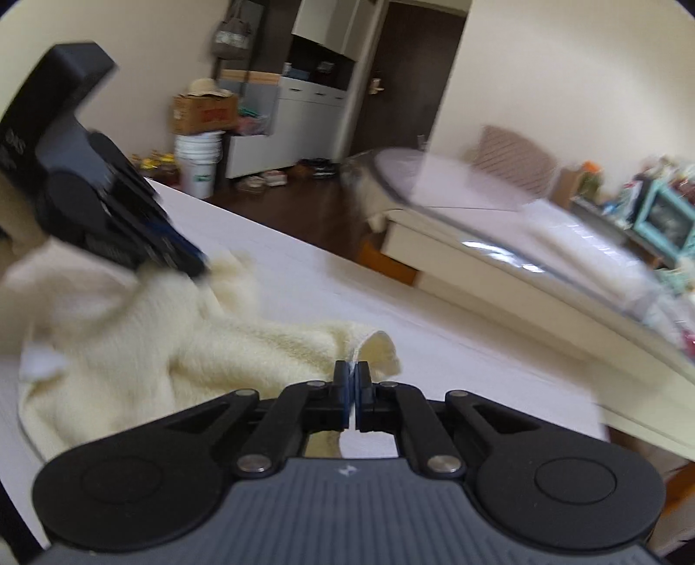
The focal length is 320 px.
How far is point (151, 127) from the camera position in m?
1.529

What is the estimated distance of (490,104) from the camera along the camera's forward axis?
135.1cm

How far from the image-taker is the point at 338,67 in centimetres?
273.9

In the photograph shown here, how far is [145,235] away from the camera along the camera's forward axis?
17.1cm

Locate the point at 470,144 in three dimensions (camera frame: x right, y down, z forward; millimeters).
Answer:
(647, -795, 1494)

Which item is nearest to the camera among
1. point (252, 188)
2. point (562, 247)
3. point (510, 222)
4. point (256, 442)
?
point (256, 442)

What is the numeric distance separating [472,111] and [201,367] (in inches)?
69.65

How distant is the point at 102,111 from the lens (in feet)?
3.783

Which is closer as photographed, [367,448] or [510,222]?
[367,448]

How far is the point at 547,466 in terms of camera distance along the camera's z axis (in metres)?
0.048

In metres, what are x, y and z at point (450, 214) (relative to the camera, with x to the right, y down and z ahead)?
(0.108, -0.086, 0.325)

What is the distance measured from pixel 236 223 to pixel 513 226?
35.9 cm

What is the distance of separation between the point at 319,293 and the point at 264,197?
2111 millimetres

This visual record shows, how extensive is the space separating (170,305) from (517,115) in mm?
1767

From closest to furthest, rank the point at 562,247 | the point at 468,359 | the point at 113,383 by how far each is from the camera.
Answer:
1. the point at 113,383
2. the point at 468,359
3. the point at 562,247

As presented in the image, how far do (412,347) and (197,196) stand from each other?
81.58 inches

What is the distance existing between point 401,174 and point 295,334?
0.341 meters

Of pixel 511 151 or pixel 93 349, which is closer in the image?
pixel 93 349

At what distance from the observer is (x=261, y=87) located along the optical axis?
2.007 meters

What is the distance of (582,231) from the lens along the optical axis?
0.335 metres

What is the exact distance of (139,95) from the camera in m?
1.319

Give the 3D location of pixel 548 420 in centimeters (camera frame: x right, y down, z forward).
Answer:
(17.7, 11.1, 23.1)

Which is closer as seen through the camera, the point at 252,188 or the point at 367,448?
the point at 367,448
